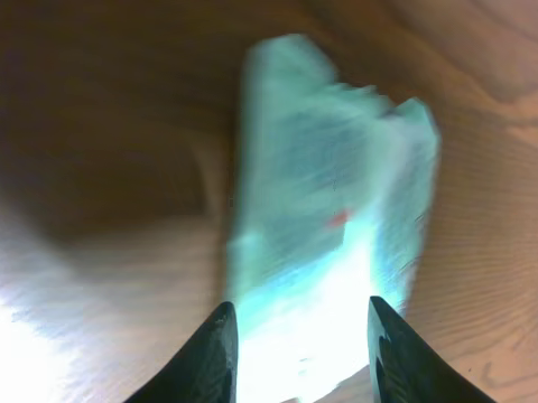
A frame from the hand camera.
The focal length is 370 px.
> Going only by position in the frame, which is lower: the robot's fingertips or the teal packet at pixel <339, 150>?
The robot's fingertips
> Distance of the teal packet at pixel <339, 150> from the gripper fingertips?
Approximately 7.5 centimeters
